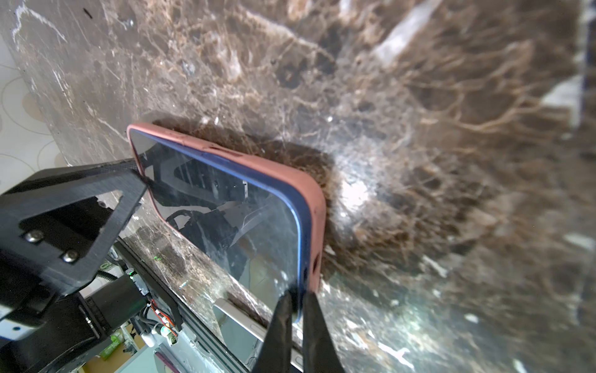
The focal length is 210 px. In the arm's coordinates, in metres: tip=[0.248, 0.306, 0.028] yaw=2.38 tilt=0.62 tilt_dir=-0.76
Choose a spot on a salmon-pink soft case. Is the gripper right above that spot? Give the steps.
Salmon-pink soft case: pixel (311, 207)
Going straight down, the gripper lands at: (314, 278)
Error right in the picture ~ 0.004 m
Error up in the picture ~ 0.047 m
Picture right, in the arm's axes = (cos(yaw), sin(yaw)) = (cos(2.38), sin(2.38)) = (-0.724, 0.690)
Picture up, in the arm's axes = (-sin(yaw), cos(yaw)) = (-0.690, -0.724)
Move = error right * picture right + error up * picture up = 0.004 * (-0.724, 0.690) + 0.047 * (-0.690, -0.724) = (-0.035, -0.031) m
Target = tip + move = (0.248, 0.306) + (-0.035, -0.031) = (0.213, 0.275) m
Distance to move = sqrt((-0.035)**2 + (-0.031)**2) = 0.047 m
Lined up (within 0.02 m)? 0.047 >= 0.02, so no
